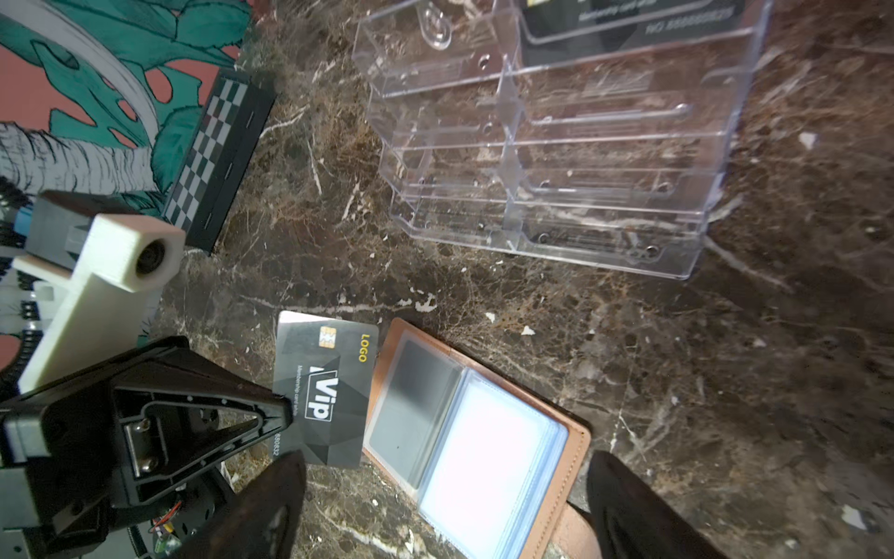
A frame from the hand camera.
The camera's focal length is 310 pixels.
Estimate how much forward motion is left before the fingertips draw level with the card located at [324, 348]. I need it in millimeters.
~77 millimetres
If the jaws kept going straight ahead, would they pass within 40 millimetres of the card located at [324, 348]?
No
